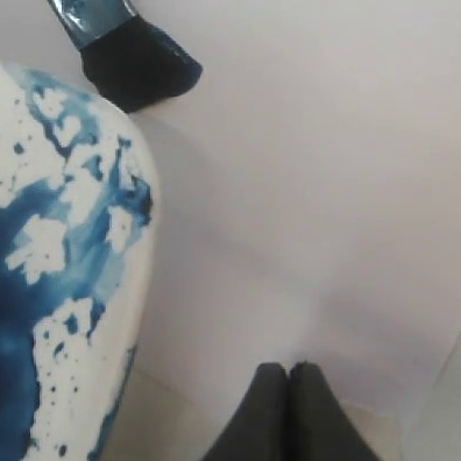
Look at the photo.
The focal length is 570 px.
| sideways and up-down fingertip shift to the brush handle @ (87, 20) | Left: 5.8 cm; up: 7.6 cm. |
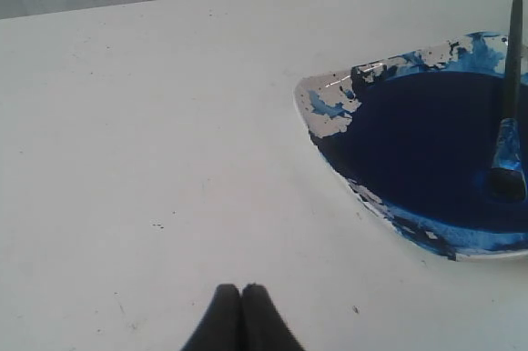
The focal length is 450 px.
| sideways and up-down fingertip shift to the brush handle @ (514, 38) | Right: 25.4 cm; up: 6.4 cm. |
